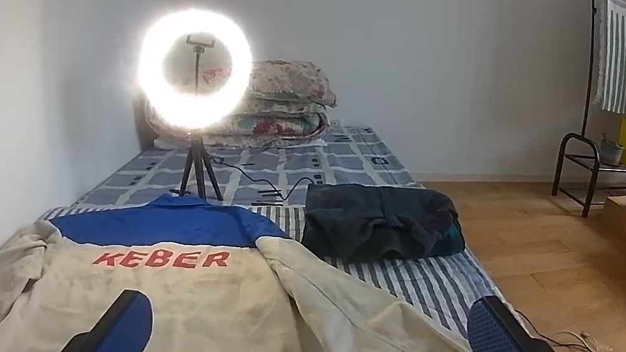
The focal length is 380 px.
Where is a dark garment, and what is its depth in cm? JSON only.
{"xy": [350, 222], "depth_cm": 76.2}
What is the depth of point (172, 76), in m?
0.955
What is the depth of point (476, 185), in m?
2.008
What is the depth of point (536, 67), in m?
2.035
